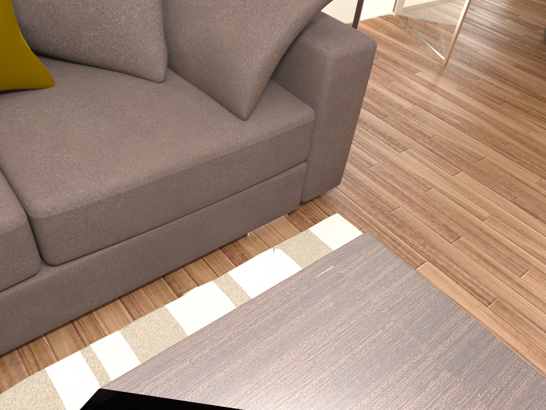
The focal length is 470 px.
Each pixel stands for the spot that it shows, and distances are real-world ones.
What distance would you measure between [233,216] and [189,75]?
1.74 feet

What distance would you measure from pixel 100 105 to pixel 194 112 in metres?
0.30

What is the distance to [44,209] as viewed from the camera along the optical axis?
1.22 m

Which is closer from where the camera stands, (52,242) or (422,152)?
(52,242)

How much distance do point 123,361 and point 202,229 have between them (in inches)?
19.8

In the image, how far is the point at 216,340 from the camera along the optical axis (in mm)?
965

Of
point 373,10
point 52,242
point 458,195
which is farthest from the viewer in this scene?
point 373,10

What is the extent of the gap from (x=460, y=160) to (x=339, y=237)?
99 cm

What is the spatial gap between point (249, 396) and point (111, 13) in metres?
1.29

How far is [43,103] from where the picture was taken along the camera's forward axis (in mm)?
1523

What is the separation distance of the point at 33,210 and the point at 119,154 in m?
0.29

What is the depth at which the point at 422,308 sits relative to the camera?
1.09m

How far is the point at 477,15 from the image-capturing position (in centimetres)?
439

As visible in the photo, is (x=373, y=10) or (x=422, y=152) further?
(x=373, y=10)

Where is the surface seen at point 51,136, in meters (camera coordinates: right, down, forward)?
(-0.66, -0.20, 1.40)

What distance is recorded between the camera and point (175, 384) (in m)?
0.89

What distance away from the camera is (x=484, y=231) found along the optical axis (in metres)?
2.16

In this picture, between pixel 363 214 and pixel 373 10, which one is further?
pixel 373 10

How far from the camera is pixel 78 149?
4.51 ft

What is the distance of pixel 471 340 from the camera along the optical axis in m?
1.04

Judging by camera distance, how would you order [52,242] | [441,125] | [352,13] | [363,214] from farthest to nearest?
1. [441,125]
2. [352,13]
3. [363,214]
4. [52,242]

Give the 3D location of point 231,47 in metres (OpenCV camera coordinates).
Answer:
(-0.14, -0.51, 1.53)

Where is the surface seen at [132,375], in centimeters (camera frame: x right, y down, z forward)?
(-27, 32, 89)
